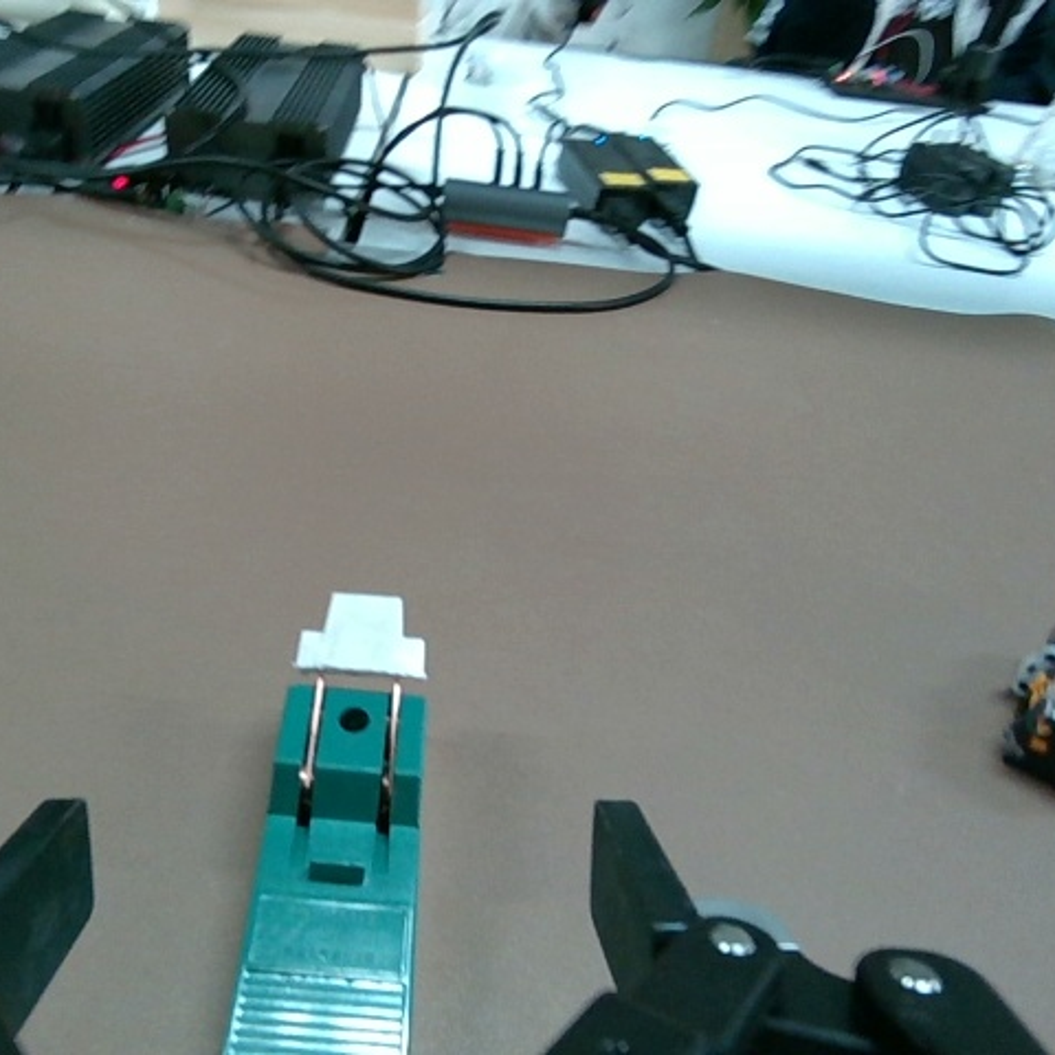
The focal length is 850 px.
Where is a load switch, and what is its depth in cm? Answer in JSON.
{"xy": [348, 770], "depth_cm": 22.8}
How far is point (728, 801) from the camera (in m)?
0.29
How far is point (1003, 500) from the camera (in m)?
0.43
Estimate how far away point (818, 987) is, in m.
0.10
